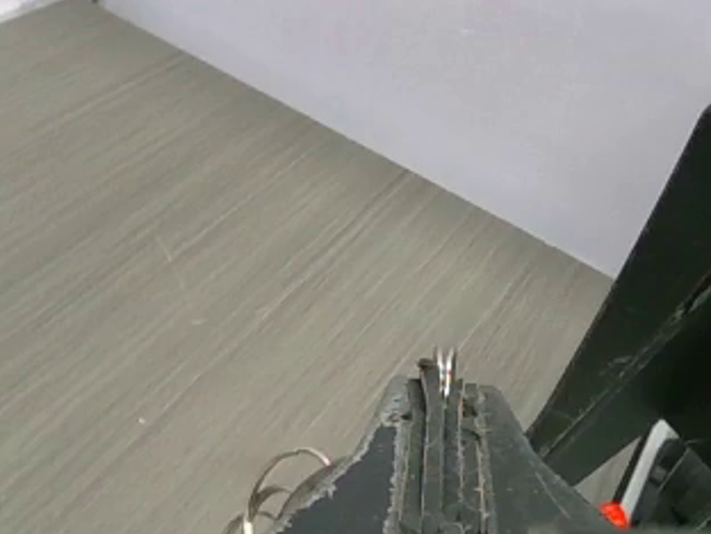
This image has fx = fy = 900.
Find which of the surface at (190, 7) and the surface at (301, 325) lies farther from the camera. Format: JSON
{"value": "surface at (190, 7)"}
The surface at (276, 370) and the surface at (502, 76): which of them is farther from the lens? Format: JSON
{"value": "surface at (502, 76)"}
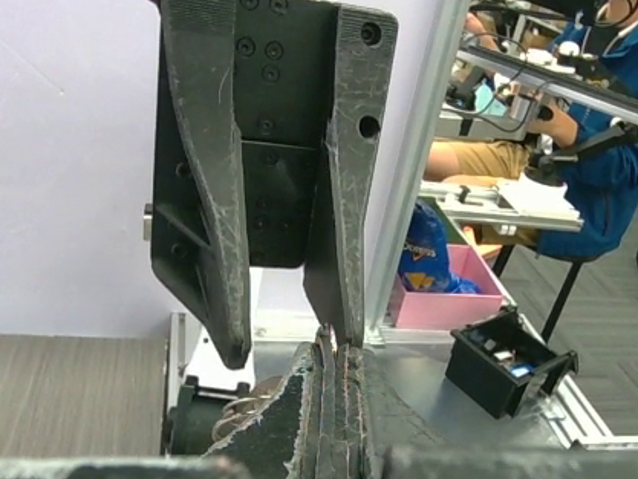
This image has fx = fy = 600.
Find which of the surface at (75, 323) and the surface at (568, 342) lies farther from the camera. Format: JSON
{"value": "surface at (568, 342)"}
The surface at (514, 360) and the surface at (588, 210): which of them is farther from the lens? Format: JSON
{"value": "surface at (588, 210)"}
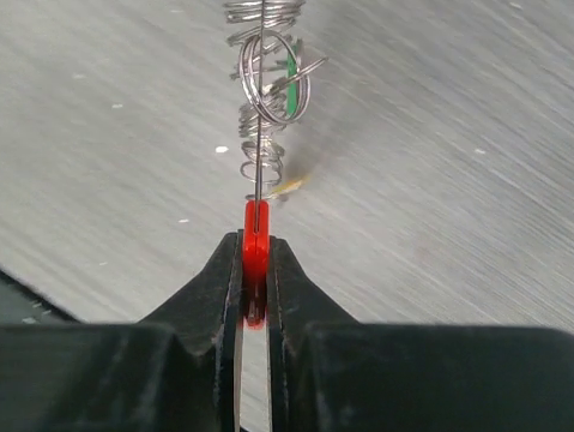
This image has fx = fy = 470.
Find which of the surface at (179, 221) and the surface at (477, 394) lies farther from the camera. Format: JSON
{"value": "surface at (179, 221)"}
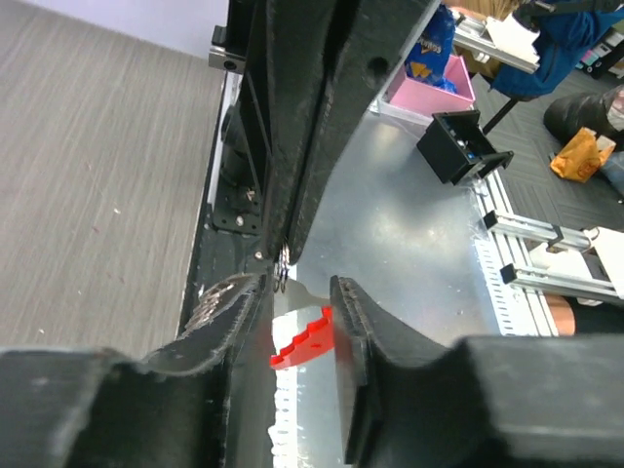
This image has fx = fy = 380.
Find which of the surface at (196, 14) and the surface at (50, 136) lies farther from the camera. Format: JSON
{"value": "surface at (196, 14)"}
